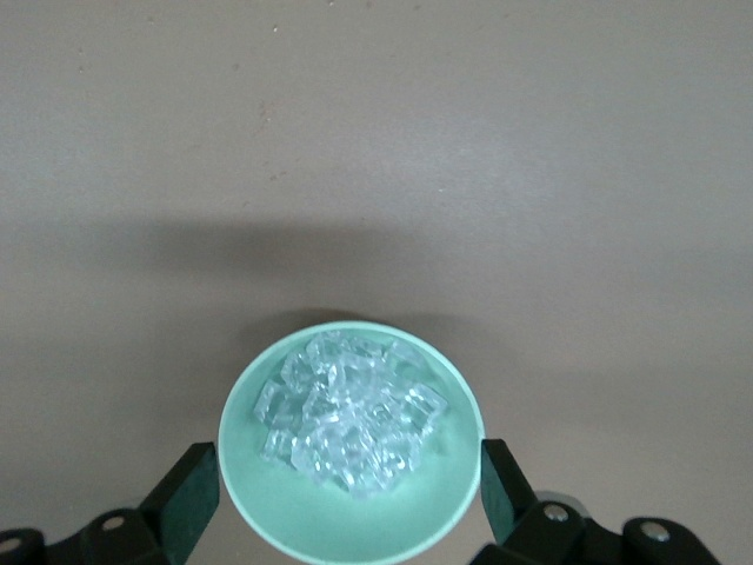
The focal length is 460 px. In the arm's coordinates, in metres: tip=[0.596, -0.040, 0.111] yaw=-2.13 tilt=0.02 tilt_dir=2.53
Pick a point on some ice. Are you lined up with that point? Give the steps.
Ice: at (351, 414)
Going straight down, the gripper lands at: (358, 371)
Gap right in the picture ≈ -0.005 m
Gap up in the picture ≈ -0.026 m
Picture right, in the arm's axes = (cos(yaw), sin(yaw)) = (cos(-2.13), sin(-2.13)) = (-0.531, -0.848)
Picture up, in the arm's axes = (-sin(yaw), cos(yaw)) = (0.848, -0.531)
Move = gap right × picture right + gap up × picture up = -0.005 × (-0.531, -0.848) + (-0.026) × (0.848, -0.531) = (-0.019, 0.018) m
Goal = tip + move = (0.596, -0.040) + (-0.019, 0.018) = (0.577, -0.022) m
Length of the move = √((-0.019)² + 0.018²) = 0.026 m
Lined up (within 0.02 m)? 0.026 ≥ 0.02, so no
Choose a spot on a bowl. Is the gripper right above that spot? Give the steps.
Bowl: at (318, 524)
Going straight down, the gripper lands at: (358, 371)
Gap right in the picture ≈ -0.025 m
Gap up in the picture ≈ -0.089 m
Picture right, in the arm's axes = (cos(yaw), sin(yaw)) = (cos(-2.13), sin(-2.13)) = (-0.531, -0.848)
Picture up, in the arm's axes = (-sin(yaw), cos(yaw)) = (0.848, -0.531)
Move = gap right × picture right + gap up × picture up = -0.025 × (-0.531, -0.848) + (-0.089) × (0.848, -0.531) = (-0.062, 0.068) m
Goal = tip + move = (0.596, -0.040) + (-0.062, 0.068) = (0.534, 0.028) m
Length of the move = √((-0.062)² + 0.068²) = 0.092 m
Lined up (within 0.02 m)? 0.092 ≥ 0.02, so no
